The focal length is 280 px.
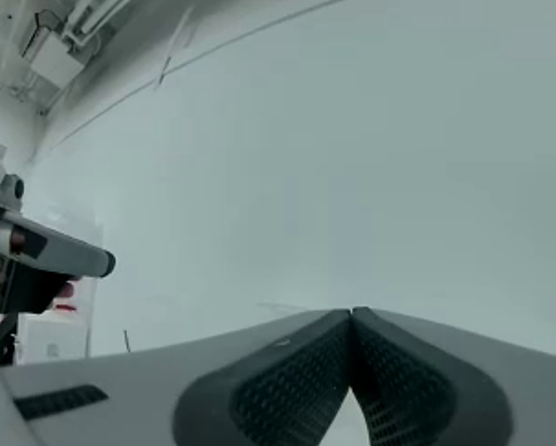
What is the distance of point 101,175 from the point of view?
1680 mm

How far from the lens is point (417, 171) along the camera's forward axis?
0.536m

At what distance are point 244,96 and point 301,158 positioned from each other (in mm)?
431

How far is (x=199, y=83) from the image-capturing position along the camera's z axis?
4.103 feet

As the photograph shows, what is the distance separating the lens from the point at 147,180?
4.093ft

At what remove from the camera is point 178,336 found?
0.869m

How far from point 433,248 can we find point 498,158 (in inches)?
9.15

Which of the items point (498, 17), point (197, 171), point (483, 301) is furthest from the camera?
point (197, 171)

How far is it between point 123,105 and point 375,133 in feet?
6.359

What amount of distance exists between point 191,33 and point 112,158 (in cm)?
93.2

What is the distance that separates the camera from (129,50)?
94.53 inches

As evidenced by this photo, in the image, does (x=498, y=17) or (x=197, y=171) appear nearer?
(x=498, y=17)

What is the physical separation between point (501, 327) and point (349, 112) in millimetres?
612

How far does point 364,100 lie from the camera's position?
66.7 cm

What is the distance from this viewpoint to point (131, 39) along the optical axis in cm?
255.4

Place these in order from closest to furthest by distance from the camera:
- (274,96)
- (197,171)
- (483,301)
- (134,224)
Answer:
(483,301) < (274,96) < (197,171) < (134,224)

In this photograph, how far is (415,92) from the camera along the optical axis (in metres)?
0.579

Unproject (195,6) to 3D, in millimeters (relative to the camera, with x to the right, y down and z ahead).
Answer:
(-732, -1594, 1780)

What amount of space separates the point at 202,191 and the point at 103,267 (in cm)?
75.9

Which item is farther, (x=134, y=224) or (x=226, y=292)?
(x=134, y=224)

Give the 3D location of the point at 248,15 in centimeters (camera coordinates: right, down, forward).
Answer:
(-21.4, -107.4, 125.3)

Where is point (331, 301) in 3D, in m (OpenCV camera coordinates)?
(0.108, 0.171, 0.591)

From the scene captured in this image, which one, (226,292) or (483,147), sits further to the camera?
(226,292)
